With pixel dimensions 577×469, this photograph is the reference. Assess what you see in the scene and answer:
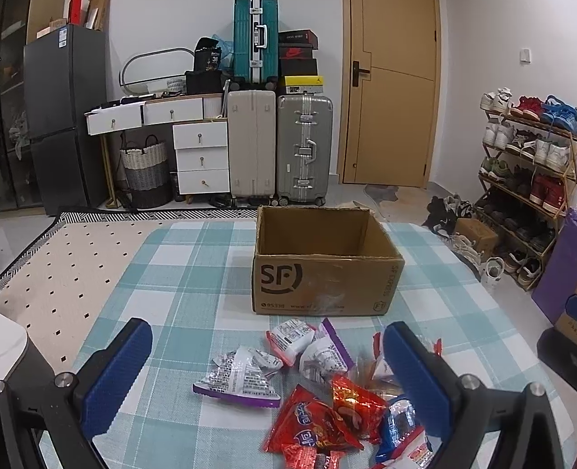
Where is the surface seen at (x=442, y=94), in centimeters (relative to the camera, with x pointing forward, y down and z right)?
(251.5, -158.3, 177.3)

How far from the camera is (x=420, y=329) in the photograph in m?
0.45

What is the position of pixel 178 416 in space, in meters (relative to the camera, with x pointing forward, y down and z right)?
(0.281, 0.233, -0.137)

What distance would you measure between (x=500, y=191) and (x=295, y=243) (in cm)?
214.2

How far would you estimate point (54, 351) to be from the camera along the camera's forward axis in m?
0.81

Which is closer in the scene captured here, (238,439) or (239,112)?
(238,439)

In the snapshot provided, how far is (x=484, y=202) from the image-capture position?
1.89 meters

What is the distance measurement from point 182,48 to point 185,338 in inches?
97.16

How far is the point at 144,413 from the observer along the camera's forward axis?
0.27 metres

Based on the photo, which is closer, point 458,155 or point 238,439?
point 238,439

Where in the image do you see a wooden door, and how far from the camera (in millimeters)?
(392, 71), 2369 millimeters

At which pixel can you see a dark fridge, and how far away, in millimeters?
(66, 116), 1570 millimeters

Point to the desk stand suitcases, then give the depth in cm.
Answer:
[280, 147], 205.0 cm

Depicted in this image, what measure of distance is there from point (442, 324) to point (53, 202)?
2.87 metres

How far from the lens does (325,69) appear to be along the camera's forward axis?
2300 mm

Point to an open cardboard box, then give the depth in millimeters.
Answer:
(322,264), 421 millimeters

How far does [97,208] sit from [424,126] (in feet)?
11.31

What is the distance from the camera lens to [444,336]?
42.7cm

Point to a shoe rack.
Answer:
(528, 174)

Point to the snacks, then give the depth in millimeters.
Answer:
(320, 404), 245 millimeters

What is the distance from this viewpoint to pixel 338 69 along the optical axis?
7.592 ft

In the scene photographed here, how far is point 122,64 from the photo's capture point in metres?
1.87
